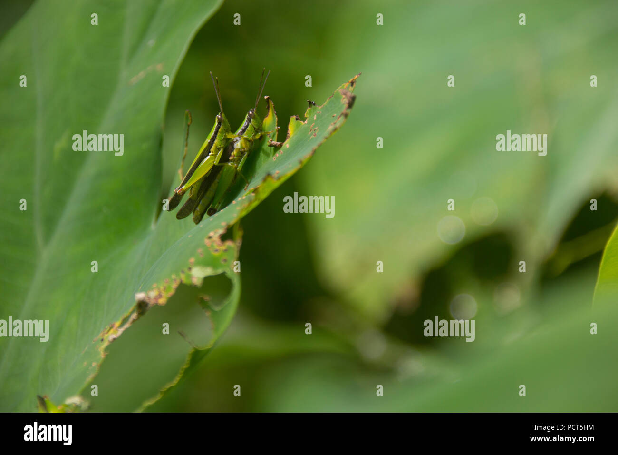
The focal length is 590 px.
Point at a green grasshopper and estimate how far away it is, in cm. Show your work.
Pixel: (234, 158)
Edge pixels: (196, 222), (269, 72)
Span in the image = sqrt((269 - 196)^2 + (222 - 72)^2) = 167 px
Real span ≈ 3.3 cm
Depth = focal length * real span / span in the image = 590 * 3.3 / 167 = 11.7 cm
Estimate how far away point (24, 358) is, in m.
0.107
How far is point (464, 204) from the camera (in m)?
0.170
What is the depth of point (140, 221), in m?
0.113
